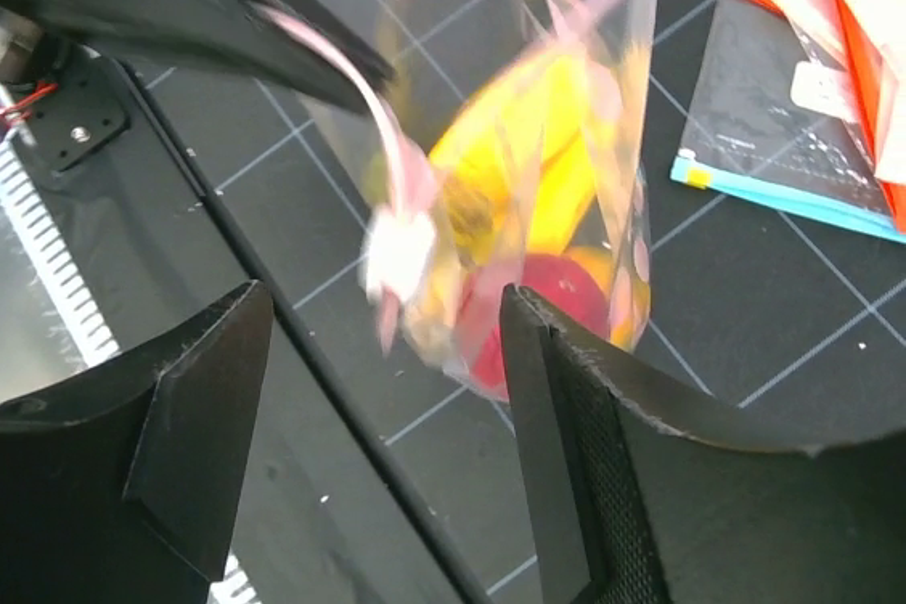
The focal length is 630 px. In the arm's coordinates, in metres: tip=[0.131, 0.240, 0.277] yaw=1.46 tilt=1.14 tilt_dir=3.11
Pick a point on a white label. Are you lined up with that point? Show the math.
White label: at (821, 89)
Where the gripper would land if it went straight down: (453, 353)
Error right in the picture ≈ 0.238 m
Error up in the picture ≈ 0.165 m
Picture right, in the arm's axes = (cos(yaw), sin(yaw)) = (cos(1.46), sin(1.46)) = (0.111, 0.994)
Picture up, in the arm's axes = (-sin(yaw), cos(yaw)) = (-0.994, 0.111)
Move = error right · picture right + error up · picture up = 0.238 · (0.111, 0.994) + 0.165 · (-0.994, 0.111) = (-0.138, 0.255) m
Target = tip + move = (0.131, 0.240) + (-0.138, 0.255) = (-0.007, 0.495) m
Distance to move = √((-0.138)² + 0.255²) = 0.290 m
Lined up (within 0.02 m)? 0.290 ≥ 0.02, so no
